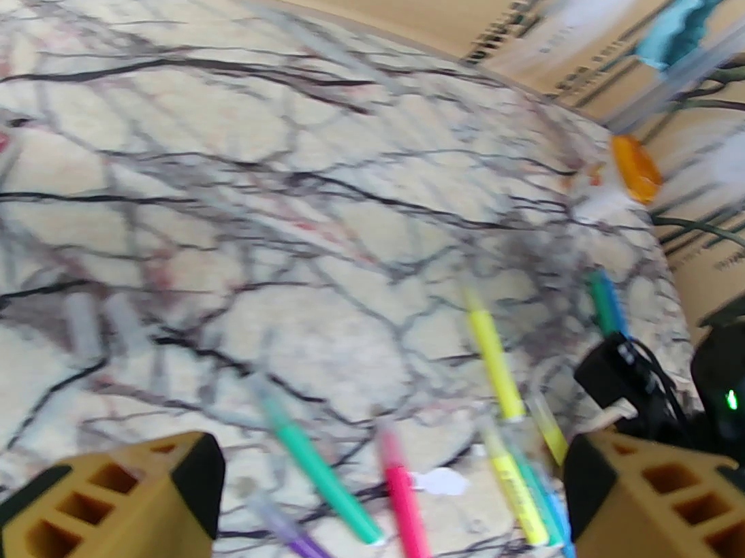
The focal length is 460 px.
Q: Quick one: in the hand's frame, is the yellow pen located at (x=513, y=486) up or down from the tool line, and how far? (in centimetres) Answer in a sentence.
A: The up/down move of the end effector in its own frame that lines it up with the yellow pen located at (x=513, y=486) is 22.8 centimetres down.
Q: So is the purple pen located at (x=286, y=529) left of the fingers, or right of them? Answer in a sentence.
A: To reach the purple pen located at (x=286, y=529), the hand has to go left.
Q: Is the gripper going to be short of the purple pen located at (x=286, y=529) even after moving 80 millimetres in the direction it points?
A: No.
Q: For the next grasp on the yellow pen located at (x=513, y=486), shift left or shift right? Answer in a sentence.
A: Horizontally, the yellow pen located at (x=513, y=486) is offset from the gripper to the right.
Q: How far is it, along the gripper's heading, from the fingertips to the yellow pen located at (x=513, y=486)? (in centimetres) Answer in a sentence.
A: Projected onto the approach axis, the distance from the fingertips to the yellow pen located at (x=513, y=486) comes to 11.7 centimetres.
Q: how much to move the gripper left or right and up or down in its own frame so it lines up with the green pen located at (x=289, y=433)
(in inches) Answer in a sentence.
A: To line the gripper up with the green pen located at (x=289, y=433) in its own frame, it should move 2.0 inches left and 4.8 inches down.
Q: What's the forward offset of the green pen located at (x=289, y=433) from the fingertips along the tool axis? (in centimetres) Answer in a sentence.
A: Counting only the direction the gripper points, the green pen located at (x=289, y=433) is ahead of the jaw tips by 9.9 centimetres.
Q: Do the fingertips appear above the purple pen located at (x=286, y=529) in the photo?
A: Yes.
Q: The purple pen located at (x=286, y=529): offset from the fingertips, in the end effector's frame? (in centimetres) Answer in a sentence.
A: Using the gripper's own axes, the move from the fingertips to the purple pen located at (x=286, y=529) is 5.3 centimetres left, 15.5 centimetres down and 5.0 centimetres forward.
